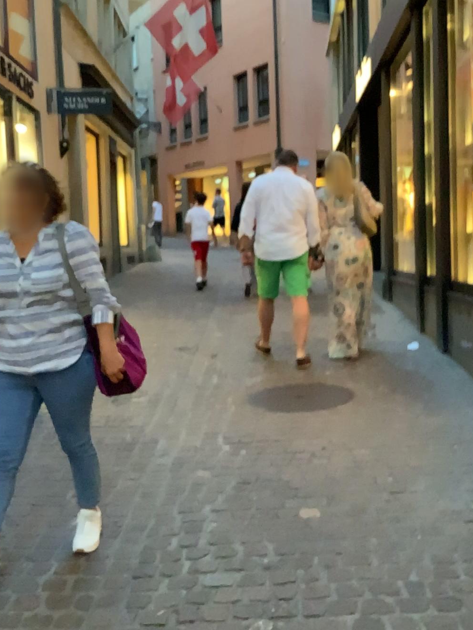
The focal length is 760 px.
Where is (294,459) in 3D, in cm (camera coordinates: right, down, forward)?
(30, 75, 399)

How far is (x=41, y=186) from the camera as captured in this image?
2.81m

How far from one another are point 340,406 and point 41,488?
204 centimetres

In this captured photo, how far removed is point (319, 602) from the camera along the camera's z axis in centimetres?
258

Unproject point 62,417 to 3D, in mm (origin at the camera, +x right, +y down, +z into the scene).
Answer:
(-681, 400, 3009)

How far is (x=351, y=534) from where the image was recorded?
3079 millimetres

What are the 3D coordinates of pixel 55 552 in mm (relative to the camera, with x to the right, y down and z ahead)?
(-717, 941, 3065)

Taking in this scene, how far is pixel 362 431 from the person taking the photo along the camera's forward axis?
14.4 ft

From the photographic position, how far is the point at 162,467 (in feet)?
13.0

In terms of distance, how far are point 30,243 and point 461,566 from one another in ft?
6.47

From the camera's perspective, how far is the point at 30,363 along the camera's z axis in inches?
113

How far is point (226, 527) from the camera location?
3212 millimetres

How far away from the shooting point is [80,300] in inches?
113

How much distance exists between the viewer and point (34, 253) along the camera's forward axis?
9.34 feet
